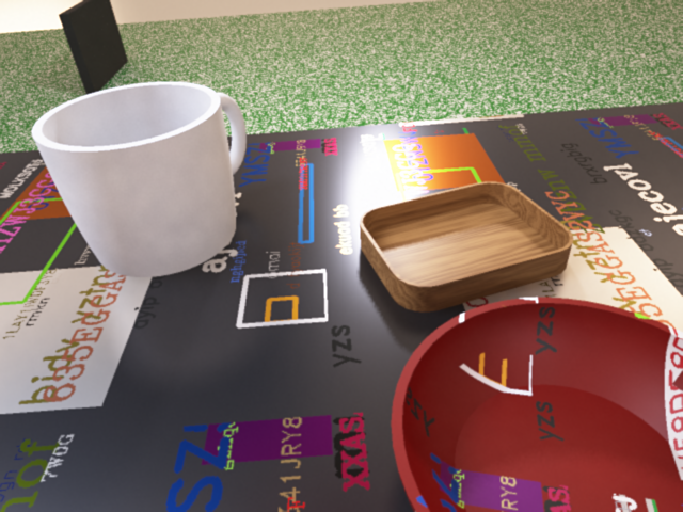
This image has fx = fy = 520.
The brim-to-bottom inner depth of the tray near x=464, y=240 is 1.5 cm.
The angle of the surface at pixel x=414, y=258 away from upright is 90 degrees.
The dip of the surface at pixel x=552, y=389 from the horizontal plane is 2 degrees.
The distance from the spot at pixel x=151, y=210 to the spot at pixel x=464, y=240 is 17.7 cm.
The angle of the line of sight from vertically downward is 53 degrees.
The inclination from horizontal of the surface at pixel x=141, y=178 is 89 degrees.
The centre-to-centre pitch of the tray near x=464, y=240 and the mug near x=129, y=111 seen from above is 18.4 cm.
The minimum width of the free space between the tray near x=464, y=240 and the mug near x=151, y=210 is 7.9 cm.
